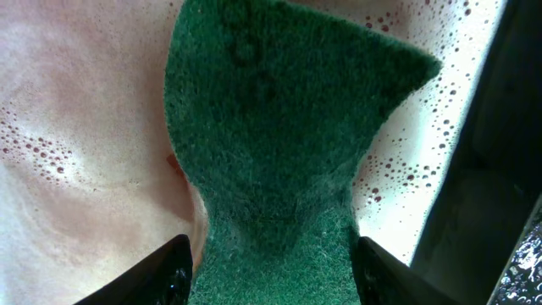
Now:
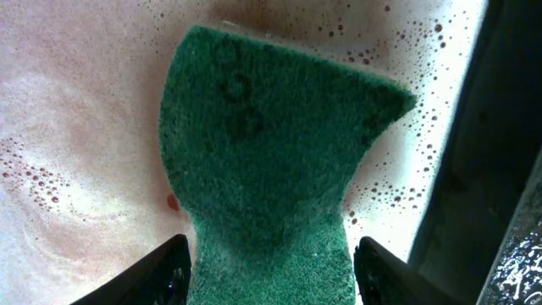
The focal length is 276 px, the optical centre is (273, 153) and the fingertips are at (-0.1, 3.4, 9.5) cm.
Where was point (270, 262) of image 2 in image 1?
[282, 240]
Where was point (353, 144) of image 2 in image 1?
[370, 115]
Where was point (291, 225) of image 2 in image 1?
[303, 202]
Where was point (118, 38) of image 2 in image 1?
out of view
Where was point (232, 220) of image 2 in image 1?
[241, 196]
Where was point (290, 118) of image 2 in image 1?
[304, 83]
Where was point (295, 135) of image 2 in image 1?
[309, 102]
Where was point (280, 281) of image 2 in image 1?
[291, 261]
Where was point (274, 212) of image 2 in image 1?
[287, 187]
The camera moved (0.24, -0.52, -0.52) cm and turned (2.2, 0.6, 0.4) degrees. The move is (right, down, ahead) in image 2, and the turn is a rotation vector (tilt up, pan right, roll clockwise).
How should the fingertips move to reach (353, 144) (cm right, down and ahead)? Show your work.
Same point in image 1: (370, 115)
Lens distortion: small
Corrected for the turn = (370, 115) rotated by (-2.2, -0.6, -0.4) degrees = (366, 125)
Parallax in y = 125 - 144 = -19 px
Pixels from centre = 125 - 153 = -28 px
Depth = (focal length × move down - pixels from centre × move ahead) / parallax = (276 × (-0.52) - (-28) × (-0.52)) / (-19) = (-143.52 - 14.56) / (-19) = -158.08 / (-19) = 8.3 cm
Right of the camera = (x - centre x) × depth / focal length = (353 - 273) × 8.3 / 276 = 2.4 cm
Down from the camera = (y - centre y) × depth / focal length = (144 - 153) × 8.3 / 276 = -0.3 cm
Offset = (right, down, depth) - fingertips = (2.4, -0.3, 8.3) - (-0.1, 3.4, 9.5) = (2.5, -3.7, -1.2) cm
Is that point where the fingertips would close? no
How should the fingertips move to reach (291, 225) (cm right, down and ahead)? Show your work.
Same point in image 1: (303, 202)
Lens distortion: small
Corrected for the turn = (303, 202) rotated by (-2.2, -0.6, -0.4) degrees = (301, 213)
Parallax in y = 213 - 225 = -12 px
Pixels from centre = 213 - 153 = 60 px
Depth = (focal length × move down - pixels from centre × move ahead) / parallax = (276 × (-0.52) - 60 × (-0.52)) / (-12) = (-143.52 - (-31.2)) / (-12) = -112.32 / (-12) = 9.4 cm
Right of the camera = (x - centre x) × depth / focal length = (291 - 273) × 9.4 / 276 = 0.6 cm
Down from the camera = (y - centre y) × depth / focal length = (225 - 153) × 9.4 / 276 = 2.5 cm
Offset = (right, down, depth) - fingertips = (0.6, 2.5, 9.4) - (-0.1, 3.4, 9.5) = (0.7, -0.9, -0.1) cm
Is that point where the fingertips would close? yes
